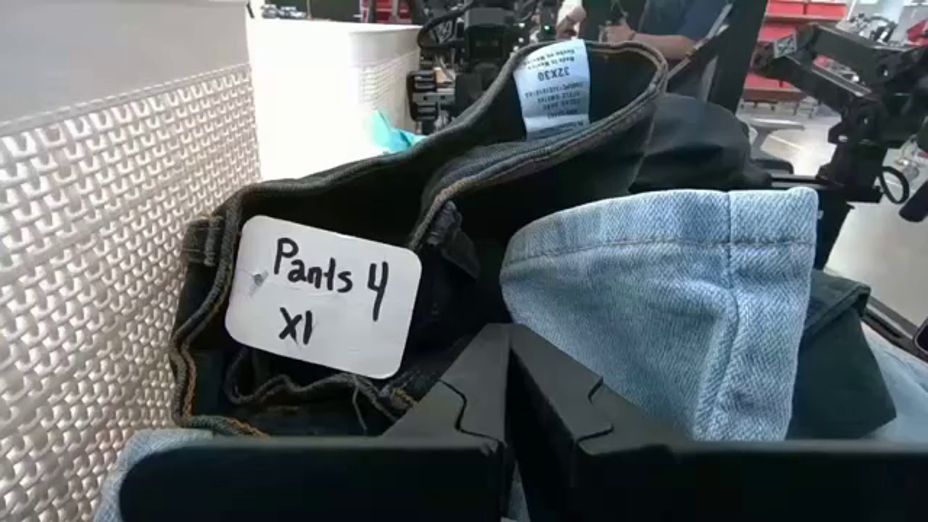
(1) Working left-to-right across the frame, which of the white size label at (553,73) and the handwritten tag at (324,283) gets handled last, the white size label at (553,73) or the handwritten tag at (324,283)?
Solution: The white size label
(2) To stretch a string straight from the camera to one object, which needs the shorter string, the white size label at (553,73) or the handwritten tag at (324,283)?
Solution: The handwritten tag
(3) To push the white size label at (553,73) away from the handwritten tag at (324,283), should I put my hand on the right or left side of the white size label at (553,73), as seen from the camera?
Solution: Left
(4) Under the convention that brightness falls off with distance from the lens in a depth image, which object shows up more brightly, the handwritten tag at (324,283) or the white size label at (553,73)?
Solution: The handwritten tag
